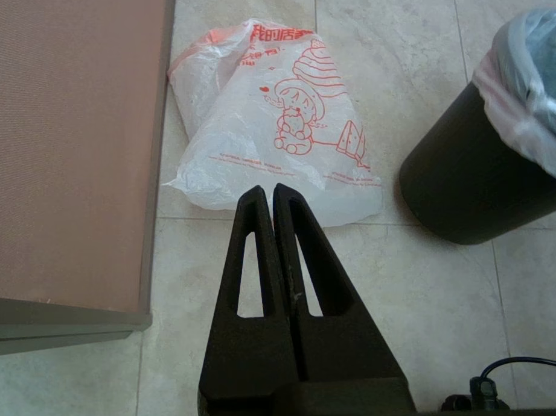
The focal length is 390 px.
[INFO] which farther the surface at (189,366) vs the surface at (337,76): the surface at (337,76)
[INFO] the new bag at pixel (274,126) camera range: 623 mm
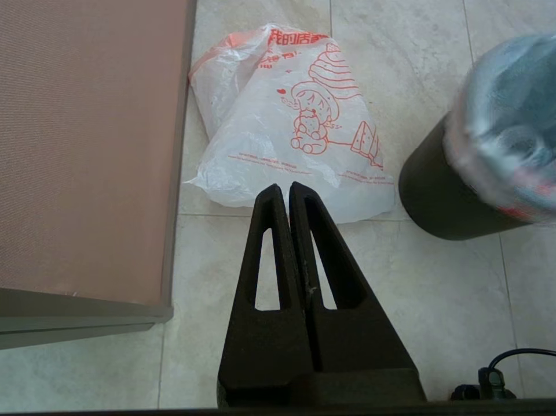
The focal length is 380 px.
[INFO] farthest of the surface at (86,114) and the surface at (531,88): the surface at (531,88)
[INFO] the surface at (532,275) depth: 721 mm
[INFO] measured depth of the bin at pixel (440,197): 608 mm
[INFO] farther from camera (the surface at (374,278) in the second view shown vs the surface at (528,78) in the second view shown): the surface at (374,278) in the second view shown
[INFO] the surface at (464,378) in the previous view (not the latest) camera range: 680 mm
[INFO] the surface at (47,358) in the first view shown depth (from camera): 594 mm
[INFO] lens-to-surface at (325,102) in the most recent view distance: 682 mm
